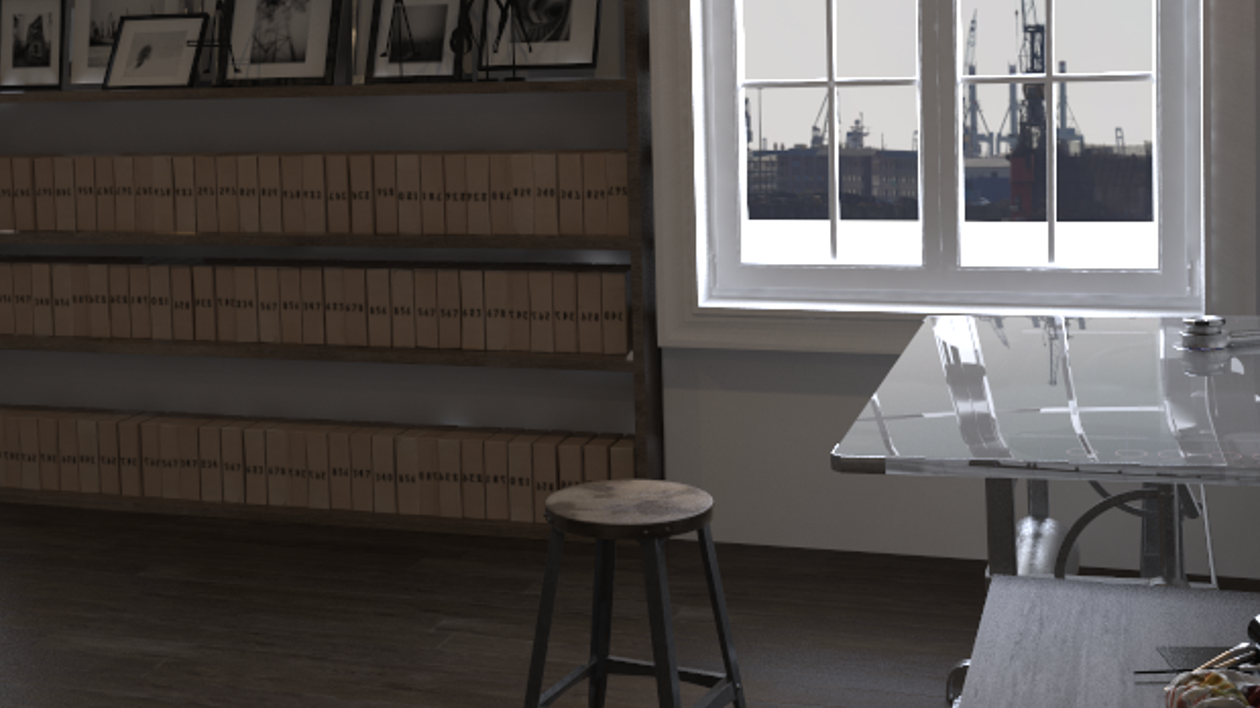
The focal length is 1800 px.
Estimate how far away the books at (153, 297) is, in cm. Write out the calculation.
Endpoints: (150, 265), (152, 339)
Physical span ≈ 22.4 cm
Span in the image = sqrt((152 - 150)^2 + (339 - 265)^2) = 74 px
Depth = focal length * physical span / span in the image = 1800 * 22.4 / 74 = 544.9 cm
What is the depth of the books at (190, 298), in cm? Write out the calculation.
Endpoints: (191, 266), (193, 339)
Physical span ≈ 21.9 cm
Span in the image = sqrt((193 - 191)^2 + (339 - 266)^2) = 73 px
Depth = focal length * physical span / span in the image = 1800 * 21.9 / 73 = 540.0 cm
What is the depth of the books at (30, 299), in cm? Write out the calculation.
Endpoints: (31, 263), (33, 335)
Physical span ≈ 22.3 cm
Span in the image = sqrt((33 - 31)^2 + (335 - 263)^2) = 72 px
Depth = focal length * physical span / span in the image = 1800 * 22.3 / 72 = 557.5 cm
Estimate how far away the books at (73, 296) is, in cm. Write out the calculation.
Endpoints: (71, 263), (70, 336)
Physical span ≈ 22.4 cm
Span in the image = sqrt((71 - 70)^2 + (336 - 263)^2) = 73 px
Depth = focal length * physical span / span in the image = 1800 * 22.4 / 73 = 552.3 cm
